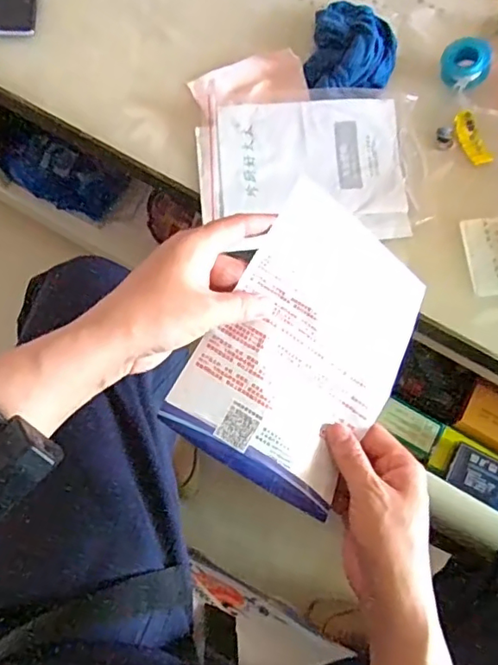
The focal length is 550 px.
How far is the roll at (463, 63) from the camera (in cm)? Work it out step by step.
Edges: (466, 36), (466, 90)
True span ≈ 6.1 cm
Span in pixels = 90 - 36 = 54 px
Depth = focal length · true span / span in pixels = 550 · 6.1 / 54 = 62.1 cm
